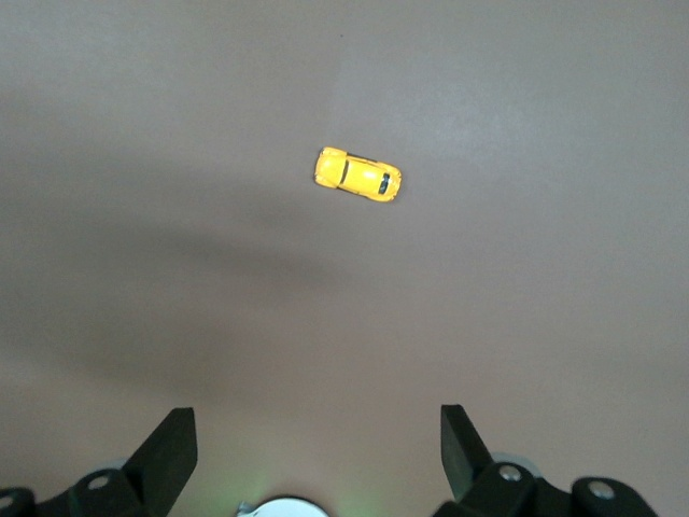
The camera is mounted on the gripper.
<question>At what distance from the camera does the car appear in mm?</question>
<answer>495 millimeters</answer>
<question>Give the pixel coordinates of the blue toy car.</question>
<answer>I'd need a view that shows the blue toy car, and this one doesn't.</answer>
<question>What distance is there between the surface at x=342, y=408 and the surface at x=469, y=66 in mm?</question>
<answer>488 millimeters</answer>
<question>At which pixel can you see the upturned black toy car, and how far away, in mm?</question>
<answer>I can't tell, because I don't see any upturned black toy car.</answer>
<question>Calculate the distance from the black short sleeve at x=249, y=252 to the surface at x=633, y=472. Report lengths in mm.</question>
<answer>I can't tell, because I don't see any black short sleeve.</answer>
